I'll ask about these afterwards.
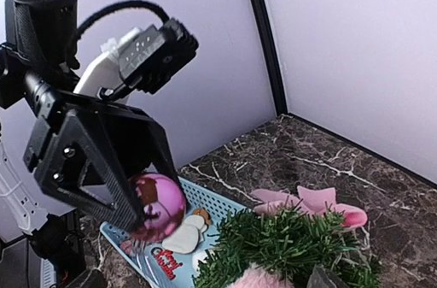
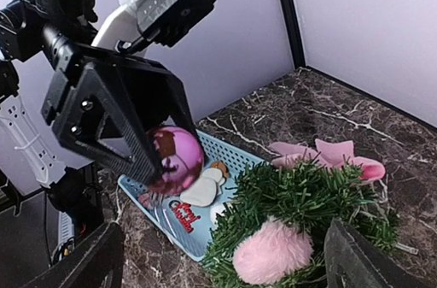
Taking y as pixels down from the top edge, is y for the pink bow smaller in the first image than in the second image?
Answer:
No
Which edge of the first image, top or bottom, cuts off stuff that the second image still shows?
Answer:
Bottom
